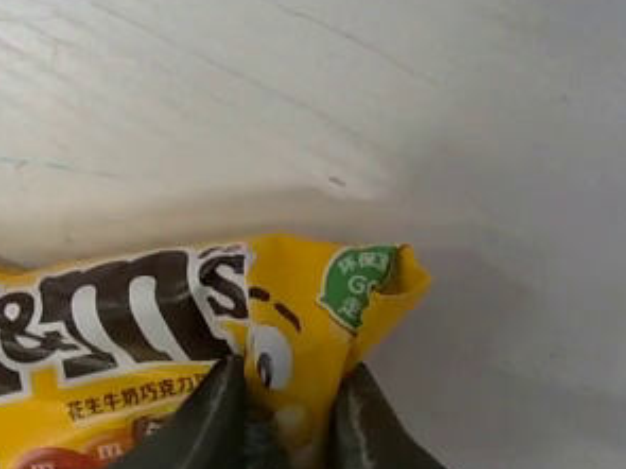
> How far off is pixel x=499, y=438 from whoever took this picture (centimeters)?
14.8 cm
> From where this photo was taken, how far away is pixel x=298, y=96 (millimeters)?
141 mm
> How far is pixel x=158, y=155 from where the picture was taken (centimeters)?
15.3 cm
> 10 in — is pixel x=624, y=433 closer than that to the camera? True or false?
True
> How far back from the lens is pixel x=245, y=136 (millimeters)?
146 mm
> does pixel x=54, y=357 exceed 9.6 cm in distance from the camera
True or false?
True
